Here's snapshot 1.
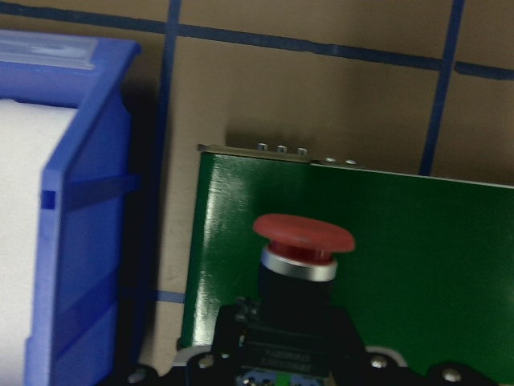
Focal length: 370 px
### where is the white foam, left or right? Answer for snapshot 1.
Left

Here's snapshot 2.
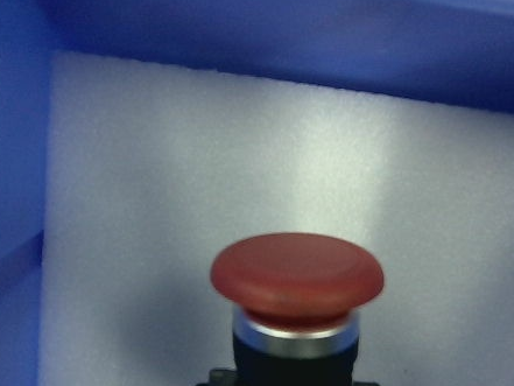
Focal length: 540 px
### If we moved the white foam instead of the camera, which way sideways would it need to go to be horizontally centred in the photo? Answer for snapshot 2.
Left

